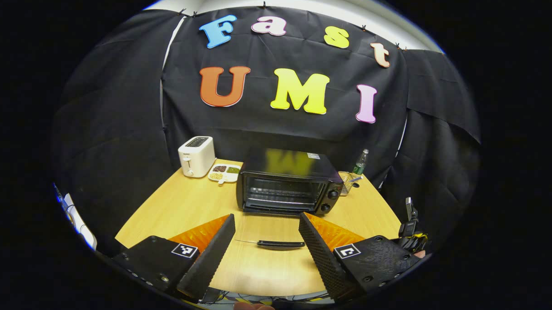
Between the door handle at pixel (x=281, y=245) and the wooden table at pixel (x=185, y=211), what's the distance?
a. 0.337 metres
b. 0.111 metres
c. 0.194 metres
Answer:
a.
Would you say the wooden table at pixel (x=185, y=211) lies more than 0.3 metres from where the camera is?
a. No
b. Yes
Answer:
b.
how far the spot at (x=387, y=107) from the spot at (x=185, y=94)
a. 0.907 metres
b. 1.283 metres
Answer:
b.
Give me the depth of the spot at (x=214, y=120).
a. 1.767 metres
b. 1.164 metres
c. 2.684 metres
d. 0.766 metres
Answer:
d.
Who's farther from the camera here, the white toaster at pixel (x=196, y=156) or the door handle at pixel (x=281, y=245)?
a. the white toaster
b. the door handle
Answer:
a.
Depth to the spot at (x=387, y=107), please.
a. 1.140 metres
b. 1.818 metres
c. 0.448 metres
d. 0.714 metres
Answer:
d.
What distance is the spot at (x=271, y=152) from the camera at?
a. 0.164 metres
b. 0.091 metres
c. 0.295 metres
d. 0.529 metres
Answer:
d.
From the camera's point of view, how much farther is the spot at (x=174, y=143) than the spot at (x=318, y=207)?
a. 2.803 metres
b. 0.714 metres
c. 1.415 metres
d. 0.360 metres
Answer:
d.
